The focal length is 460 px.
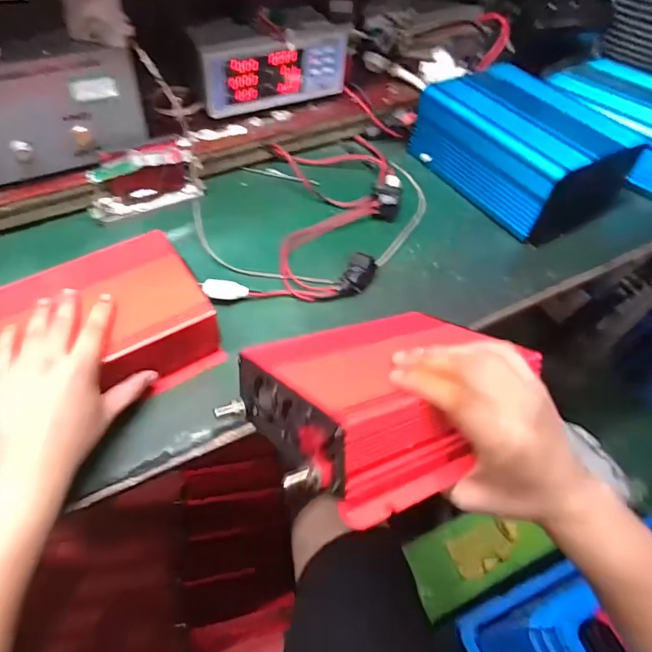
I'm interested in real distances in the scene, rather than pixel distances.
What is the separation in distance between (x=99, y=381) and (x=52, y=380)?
0.148ft

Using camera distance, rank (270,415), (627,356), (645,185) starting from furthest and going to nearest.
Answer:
1. (627,356)
2. (645,185)
3. (270,415)

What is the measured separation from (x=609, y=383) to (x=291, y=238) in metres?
1.229

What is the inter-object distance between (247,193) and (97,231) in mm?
214

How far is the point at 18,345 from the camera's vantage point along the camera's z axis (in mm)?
399

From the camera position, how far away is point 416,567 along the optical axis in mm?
948

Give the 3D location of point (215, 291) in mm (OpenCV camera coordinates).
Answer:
(-129, -40, 528)

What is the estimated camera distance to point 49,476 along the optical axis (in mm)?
347

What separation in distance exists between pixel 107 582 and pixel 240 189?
35.22 inches

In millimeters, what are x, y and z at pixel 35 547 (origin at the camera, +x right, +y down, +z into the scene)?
(-213, 162, 332)

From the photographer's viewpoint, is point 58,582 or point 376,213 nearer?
point 376,213

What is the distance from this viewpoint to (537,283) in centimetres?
66.2

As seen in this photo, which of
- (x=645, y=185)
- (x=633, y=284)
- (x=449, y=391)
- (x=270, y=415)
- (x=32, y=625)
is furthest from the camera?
(x=32, y=625)

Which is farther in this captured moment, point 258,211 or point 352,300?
point 258,211

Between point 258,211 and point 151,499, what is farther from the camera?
point 151,499

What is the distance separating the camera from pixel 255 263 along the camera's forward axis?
719 mm

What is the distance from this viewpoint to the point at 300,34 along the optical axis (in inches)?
24.94

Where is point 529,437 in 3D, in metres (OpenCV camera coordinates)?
(0.130, 0.071, 0.309)

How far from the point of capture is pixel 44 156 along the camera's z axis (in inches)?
20.97

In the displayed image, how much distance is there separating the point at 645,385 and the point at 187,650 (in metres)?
1.318

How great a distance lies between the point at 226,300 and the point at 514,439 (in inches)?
13.31

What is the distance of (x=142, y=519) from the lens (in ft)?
3.482

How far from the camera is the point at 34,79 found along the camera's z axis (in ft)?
1.571
